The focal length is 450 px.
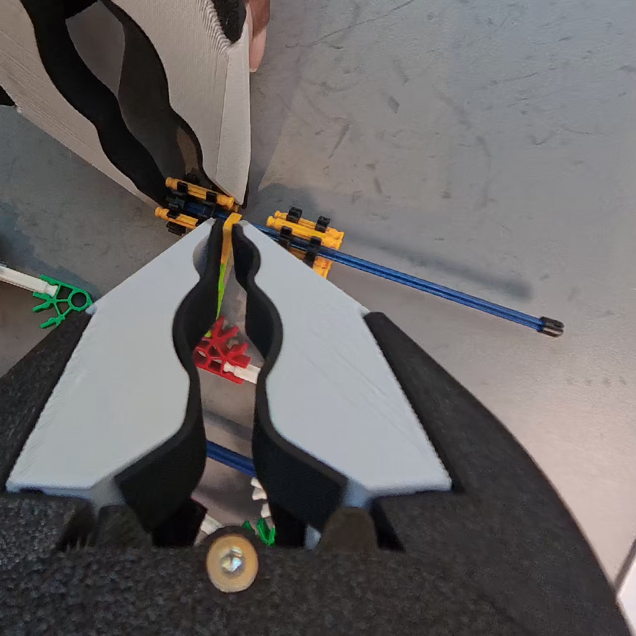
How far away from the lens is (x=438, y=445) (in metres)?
0.077

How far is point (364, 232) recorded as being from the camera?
168 mm

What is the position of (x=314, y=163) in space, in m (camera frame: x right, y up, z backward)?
(-0.003, 0.057, -0.162)

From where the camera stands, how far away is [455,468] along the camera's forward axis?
0.074m

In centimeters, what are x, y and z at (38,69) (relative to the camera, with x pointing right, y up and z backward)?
(-7.6, 6.8, -10.4)

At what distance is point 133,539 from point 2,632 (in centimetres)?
1.6

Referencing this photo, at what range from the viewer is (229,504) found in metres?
0.211

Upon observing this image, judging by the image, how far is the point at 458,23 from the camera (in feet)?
0.478

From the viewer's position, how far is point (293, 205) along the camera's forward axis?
0.167 m

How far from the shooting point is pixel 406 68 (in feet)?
0.493

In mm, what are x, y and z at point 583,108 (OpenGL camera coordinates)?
(79, 66, -152)

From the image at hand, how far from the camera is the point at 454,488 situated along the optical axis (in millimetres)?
72

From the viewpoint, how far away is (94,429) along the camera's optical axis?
0.068 m
